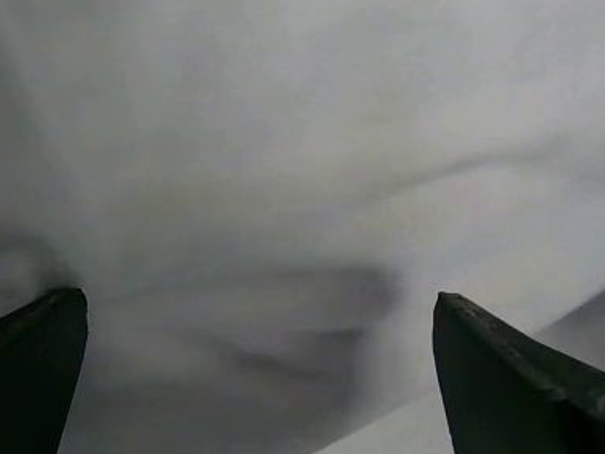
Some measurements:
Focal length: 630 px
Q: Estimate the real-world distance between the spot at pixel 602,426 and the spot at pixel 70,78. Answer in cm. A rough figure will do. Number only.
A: 13
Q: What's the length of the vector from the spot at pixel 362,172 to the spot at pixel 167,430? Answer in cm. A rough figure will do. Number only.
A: 10
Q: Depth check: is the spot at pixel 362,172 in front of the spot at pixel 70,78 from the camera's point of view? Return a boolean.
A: False
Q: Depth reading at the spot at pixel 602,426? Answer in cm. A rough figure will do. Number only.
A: 7
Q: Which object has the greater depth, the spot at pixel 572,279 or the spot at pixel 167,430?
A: spot at pixel 572,279
